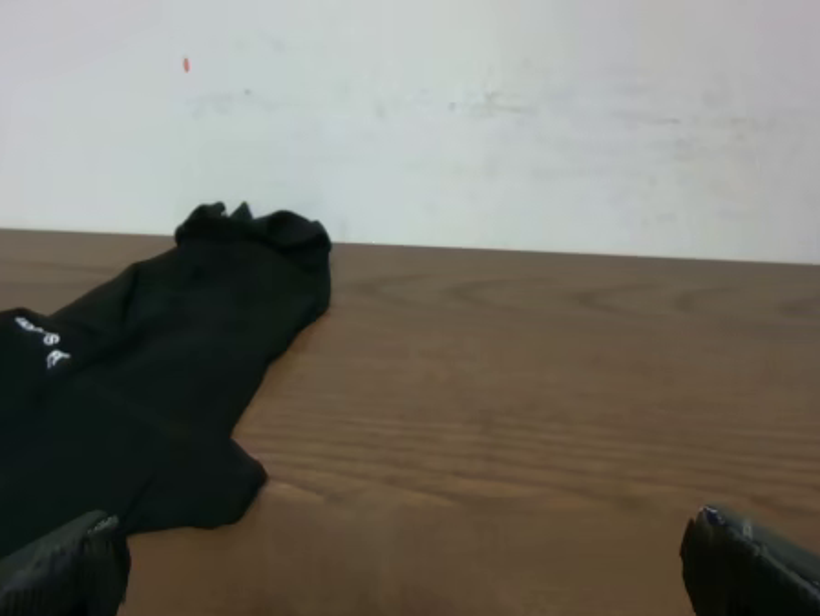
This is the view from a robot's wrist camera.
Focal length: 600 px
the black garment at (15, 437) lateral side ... Left
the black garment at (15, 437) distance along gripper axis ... 20 centimeters
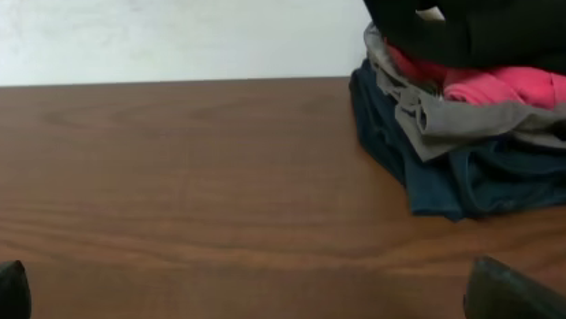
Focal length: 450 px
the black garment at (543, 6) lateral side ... Right
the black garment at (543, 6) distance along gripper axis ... 27 centimeters
